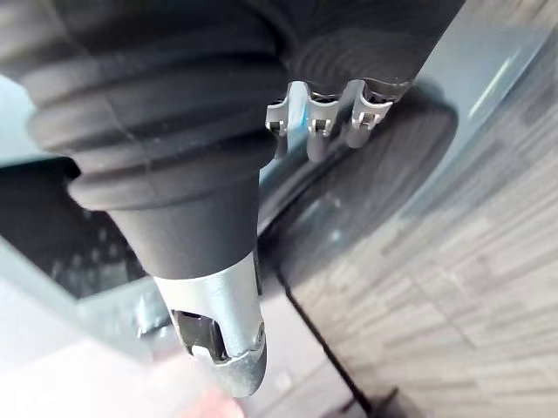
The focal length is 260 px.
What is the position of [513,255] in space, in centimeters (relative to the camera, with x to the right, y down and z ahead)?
(57.1, 8.8, 61.8)

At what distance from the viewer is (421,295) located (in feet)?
2.930

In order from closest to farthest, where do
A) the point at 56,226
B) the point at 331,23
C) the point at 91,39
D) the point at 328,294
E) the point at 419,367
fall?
1. the point at 91,39
2. the point at 331,23
3. the point at 56,226
4. the point at 419,367
5. the point at 328,294

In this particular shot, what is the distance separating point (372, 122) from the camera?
14.0cm

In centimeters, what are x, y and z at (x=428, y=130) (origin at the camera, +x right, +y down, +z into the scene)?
(22.0, -12.4, 37.1)

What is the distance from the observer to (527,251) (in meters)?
0.593

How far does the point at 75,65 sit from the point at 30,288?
0.261 meters

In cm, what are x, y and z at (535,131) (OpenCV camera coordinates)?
(50.9, -16.7, 50.0)

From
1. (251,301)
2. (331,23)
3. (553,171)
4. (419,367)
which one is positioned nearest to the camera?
(331,23)

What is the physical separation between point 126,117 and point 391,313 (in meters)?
1.196

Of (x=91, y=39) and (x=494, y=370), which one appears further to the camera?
(x=494, y=370)

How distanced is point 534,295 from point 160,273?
0.865 meters

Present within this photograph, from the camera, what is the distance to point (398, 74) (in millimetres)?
88

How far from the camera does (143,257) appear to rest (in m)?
0.073

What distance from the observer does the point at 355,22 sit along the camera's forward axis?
63 mm

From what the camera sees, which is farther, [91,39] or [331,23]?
[331,23]

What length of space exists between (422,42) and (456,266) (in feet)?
2.798

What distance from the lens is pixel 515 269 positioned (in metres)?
0.628

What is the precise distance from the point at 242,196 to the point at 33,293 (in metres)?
0.264

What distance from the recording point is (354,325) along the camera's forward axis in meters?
1.321

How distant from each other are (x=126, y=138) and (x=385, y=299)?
3.800 ft

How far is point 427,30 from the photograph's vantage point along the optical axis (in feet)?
0.230

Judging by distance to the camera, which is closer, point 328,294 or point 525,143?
point 525,143
